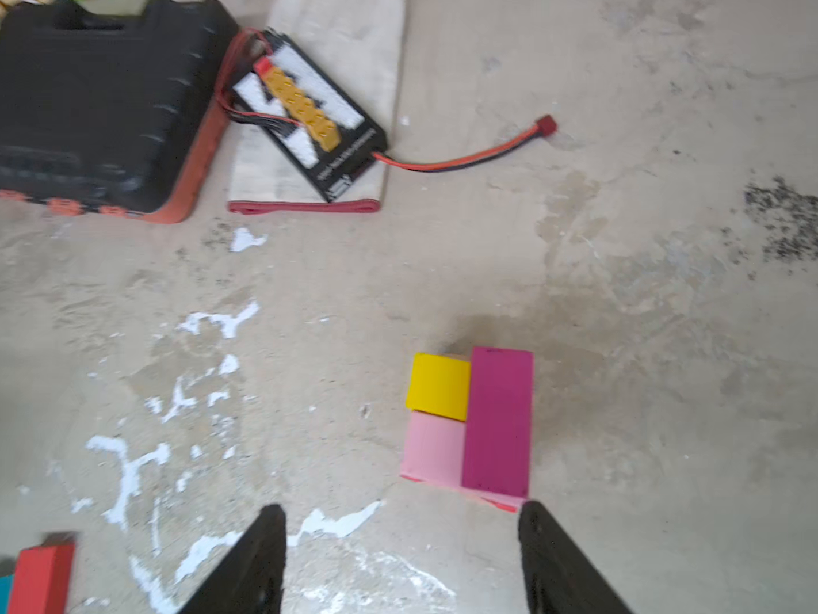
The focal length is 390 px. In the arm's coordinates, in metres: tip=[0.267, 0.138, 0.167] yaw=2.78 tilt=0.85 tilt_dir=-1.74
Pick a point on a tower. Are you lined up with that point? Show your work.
Tower: at (471, 422)
Going straight down, the gripper lands at: (451, 488)
Offset right in the image ~ 0.018 m
Offset up in the image ~ 0.029 m
Image right, in the arm's axes = (cos(yaw), sin(yaw)) = (cos(2.78), sin(2.78)) = (-0.935, 0.354)
Image up, in the arm's axes = (-sin(yaw), cos(yaw)) = (-0.354, -0.935)
Move = offset right * image right + offset up * image up = 0.018 * (-0.935, 0.354) + 0.029 * (-0.354, -0.935) = (-0.027, -0.021) m
Target = tip + move = (0.267, 0.138) + (-0.027, -0.021) = (0.240, 0.117) m
Distance to move = sqrt((-0.027)**2 + (-0.021)**2) = 0.034 m
Lined up (within 0.02 m)? 0.034 >= 0.02, so no
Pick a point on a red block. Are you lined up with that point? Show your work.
Red block: at (38, 595)
Going straight down, the gripper lands at: (451, 488)
Offset right in the image ~ -0.268 m
Offset up in the image ~ -0.060 m
Image right, in the arm's axes = (cos(yaw), sin(yaw)) = (cos(2.78), sin(2.78)) = (-0.935, 0.354)
Image up, in the arm's axes = (-sin(yaw), cos(yaw)) = (-0.354, -0.935)
Move = offset right * image right + offset up * image up = -0.268 * (-0.935, 0.354) + (-0.060) * (-0.354, -0.935) = (0.272, -0.039) m
Target = tip + move = (0.267, 0.138) + (0.272, -0.039) = (0.539, 0.099) m
Distance to move = sqrt(0.272**2 + (-0.039)**2) = 0.275 m
Lined up (within 0.02 m)? 0.275 >= 0.02, so no
